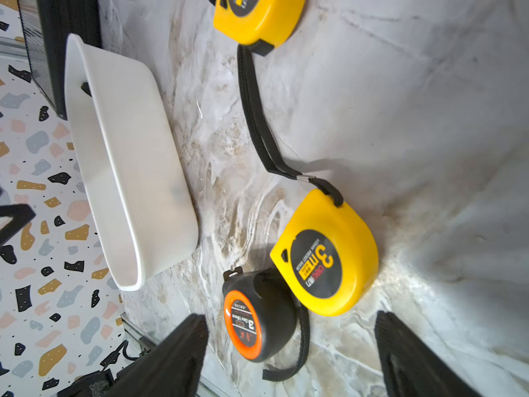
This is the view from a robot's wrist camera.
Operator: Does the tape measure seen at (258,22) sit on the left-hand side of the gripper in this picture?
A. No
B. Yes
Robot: B
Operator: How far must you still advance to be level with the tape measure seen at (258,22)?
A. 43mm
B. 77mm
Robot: B
